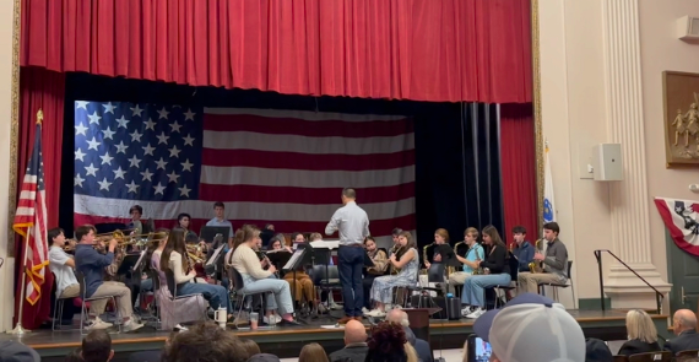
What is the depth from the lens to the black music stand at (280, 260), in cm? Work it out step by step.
Opposite edges: (266, 252), (281, 269)
Actual size parallel to the image plane ≈ 28.6 cm
Size in pixels = √((281 - 266)² + (269 - 252)²) = 23 px
Focal length ≈ 830 px
Depth = focal length · actual size / size in pixels = 830 · 28.6 / 23 = 1032.1 cm
